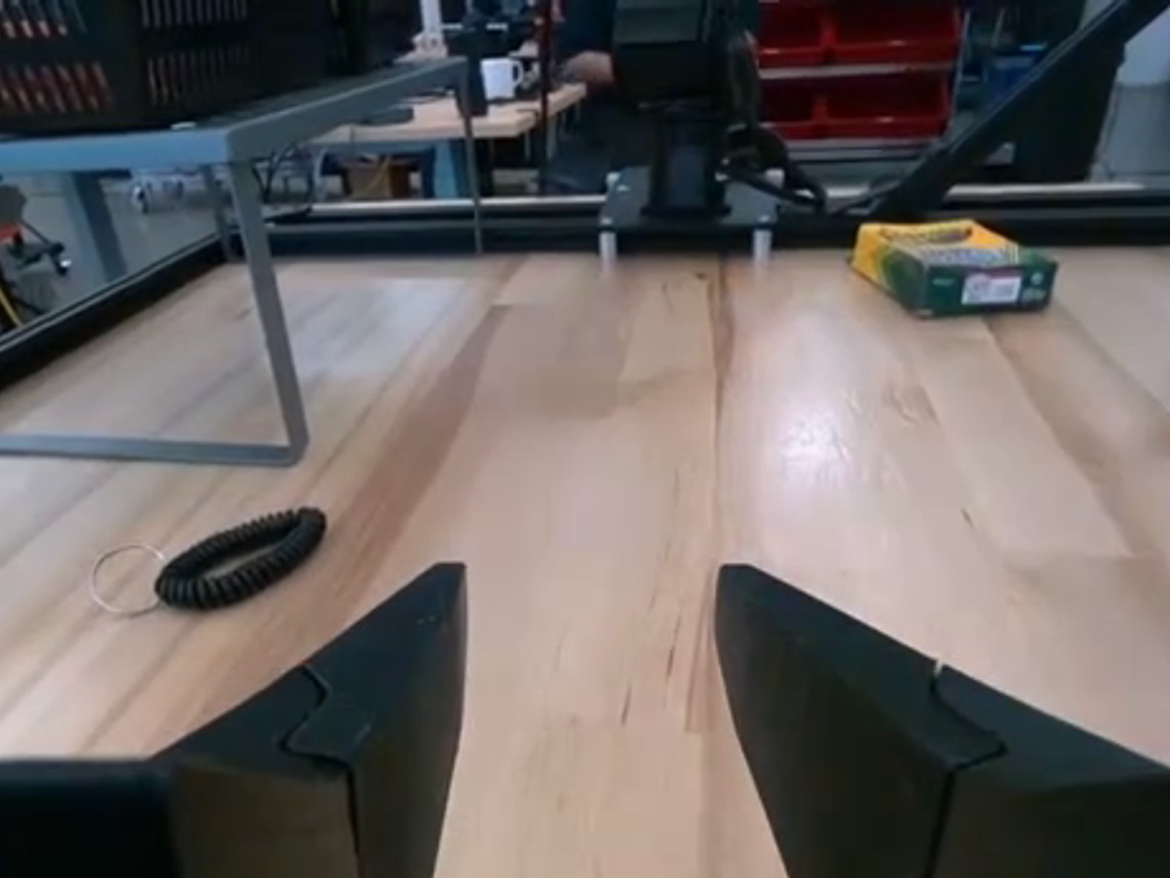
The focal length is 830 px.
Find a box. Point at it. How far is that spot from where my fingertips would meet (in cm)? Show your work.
Where the fingertips would meet: pixel (598, 607), depth ≈ 11.0 cm
Box: pixel (958, 270), depth ≈ 43.6 cm
Forward = object depth − fingertip depth = 43.6 − 11.0 = 32.6 cm
Right of the fingertips ≈ 22.3 cm
Down from the fingertips ≈ -12.3 cm
Total distance = √(forward² + right² + down²) = √(32.6² + 22.3² + (-12.3)²) = 41.4 cm
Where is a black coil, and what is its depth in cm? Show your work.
Position in the image: (288, 534)
Edge pixels: (164, 600), (325, 519)
Apparent span = √((325 − 164)² + (600 − 519)²) = 180 px
Real span ≈ 6.0 cm
Depth = focal length × real span / apparent span = 830 × 6.0 / 180 = 27.7 cm
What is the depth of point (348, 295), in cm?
56.2
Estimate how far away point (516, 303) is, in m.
0.518
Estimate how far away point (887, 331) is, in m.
0.435
